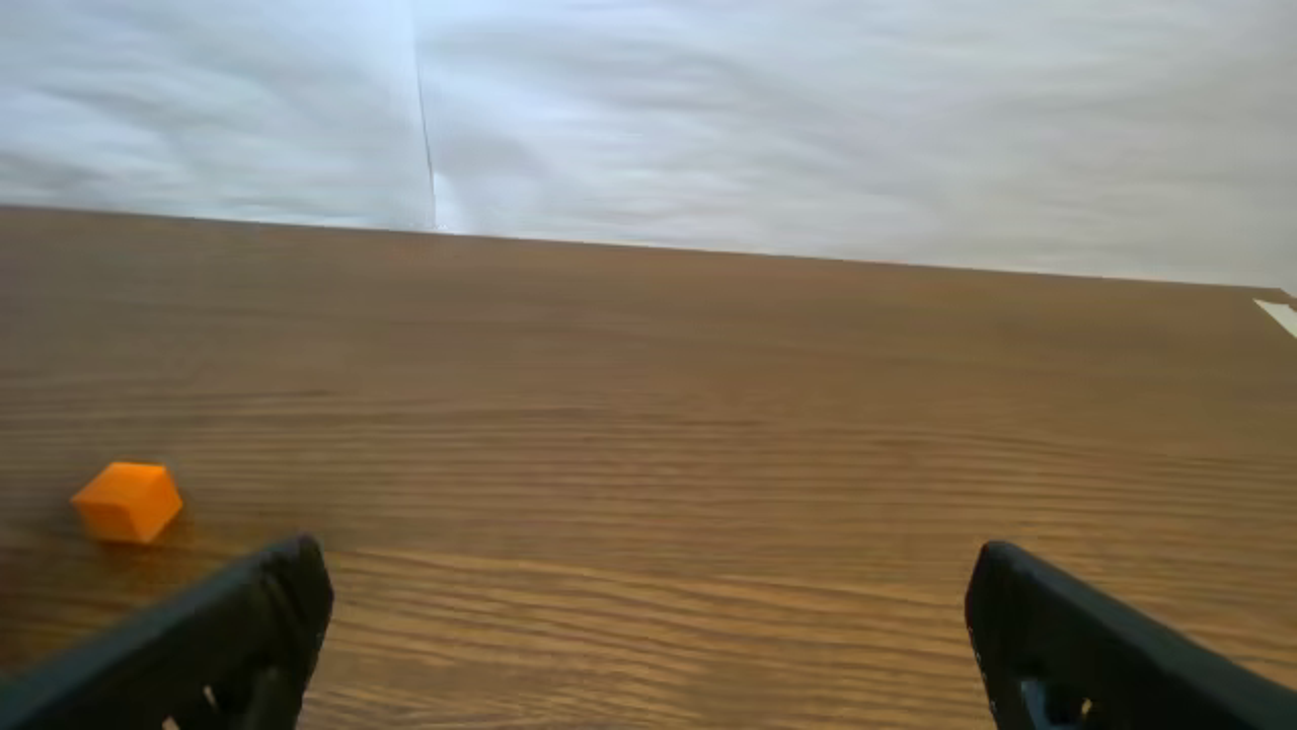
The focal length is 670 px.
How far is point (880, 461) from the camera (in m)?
0.385
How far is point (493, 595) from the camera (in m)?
0.297
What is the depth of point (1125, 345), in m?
0.513
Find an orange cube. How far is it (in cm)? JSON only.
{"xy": [128, 499], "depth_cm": 30.6}
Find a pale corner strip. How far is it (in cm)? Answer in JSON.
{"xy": [1281, 311], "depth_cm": 57.7}
